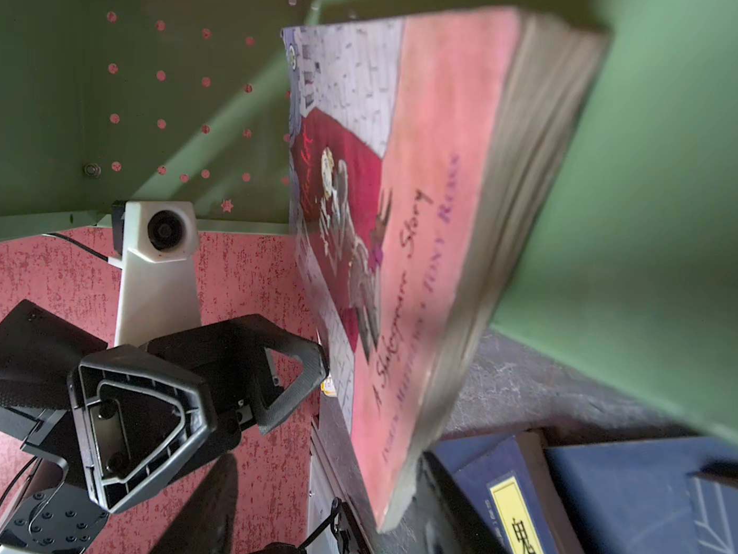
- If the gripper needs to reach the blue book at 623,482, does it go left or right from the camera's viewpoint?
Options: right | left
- right
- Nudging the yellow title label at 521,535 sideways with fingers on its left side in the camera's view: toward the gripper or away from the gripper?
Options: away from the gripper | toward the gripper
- away from the gripper
